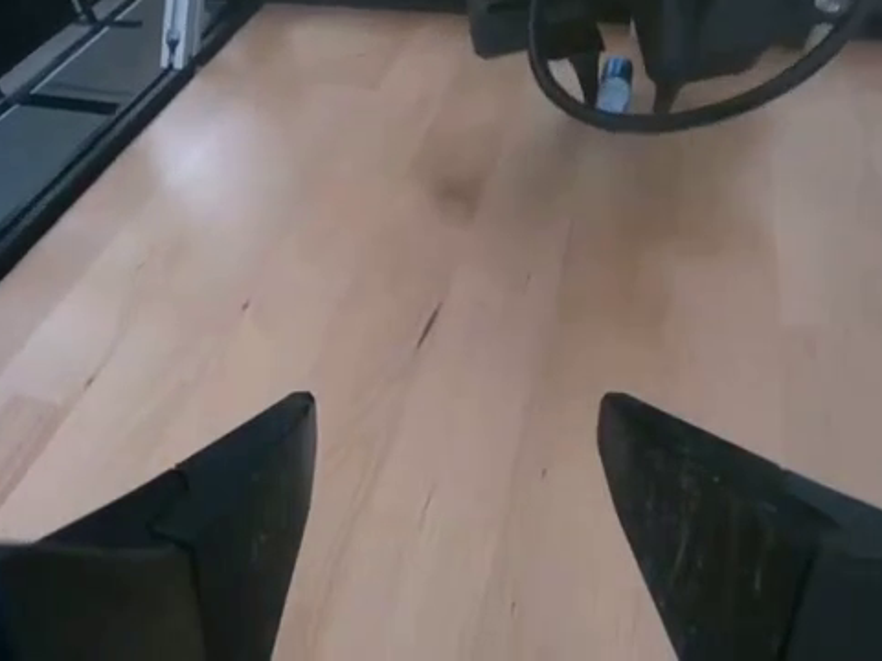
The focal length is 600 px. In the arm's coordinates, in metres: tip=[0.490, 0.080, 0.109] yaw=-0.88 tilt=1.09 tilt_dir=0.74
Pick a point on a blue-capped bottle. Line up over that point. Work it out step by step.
Blue-capped bottle: at (616, 70)
Going straight down, the gripper lands at: (471, 615)
Error right in the image: about 0.097 m
Error up in the image: about 0.259 m
Image right, in the arm's axes = (cos(yaw), sin(yaw)) = (cos(-0.88), sin(-0.88)) = (0.637, -0.771)
Image up, in the arm's axes = (-sin(yaw), cos(yaw)) = (0.771, 0.637)
Move = error right * image right + error up * image up = 0.097 * (0.637, -0.771) + 0.259 * (0.771, 0.637) = (0.261, 0.090) m
New position = tip + move = (0.490, 0.080) + (0.261, 0.090) = (0.751, 0.170) m
Length of the move = sqrt(0.261^2 + 0.090^2) = 0.276 m
Lined up before the move (within 0.02 m)? 0.276 >= 0.02, so no
